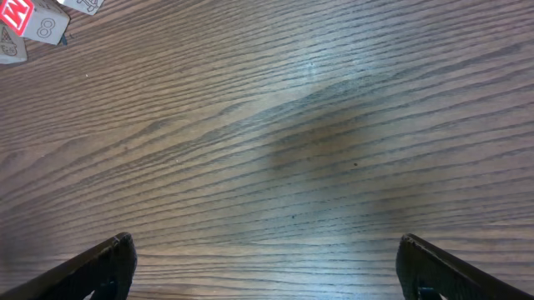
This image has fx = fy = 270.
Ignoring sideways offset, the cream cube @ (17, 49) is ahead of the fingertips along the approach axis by 20 cm.
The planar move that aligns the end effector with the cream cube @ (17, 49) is 24 cm left and 5 cm up.
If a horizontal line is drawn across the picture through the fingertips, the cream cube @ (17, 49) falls above it.
